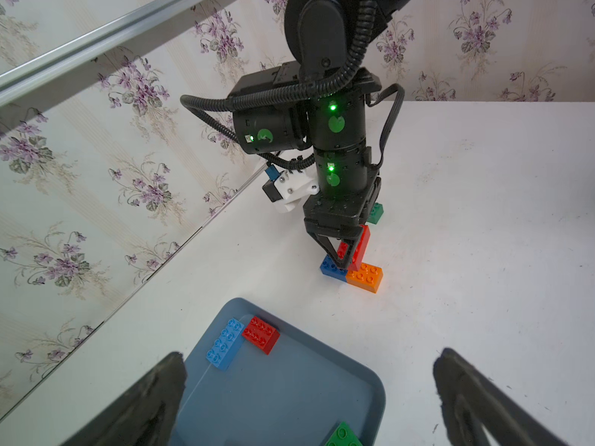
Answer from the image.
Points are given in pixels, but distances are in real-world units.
What's the straight distance from pixel (29, 42) over to pixel (120, 15)? 14.9 centimeters
What's the distance from my viewpoint to pixel (249, 234)? 57.8 centimeters
At what distance from the camera does pixel (334, 235) appear? 27.8 centimeters
What is the true 3D distance from pixel (188, 93) to pixel (403, 70)? 59.3 centimeters
Is pixel (29, 42) at a shallower depth than pixel (188, 93)? yep
How far back from the lens is pixel (499, 394)? 6.8 centimeters
Range to pixel (120, 15)? 49.3 centimeters
Quick one: depth of pixel (403, 70)? 72.0 centimeters
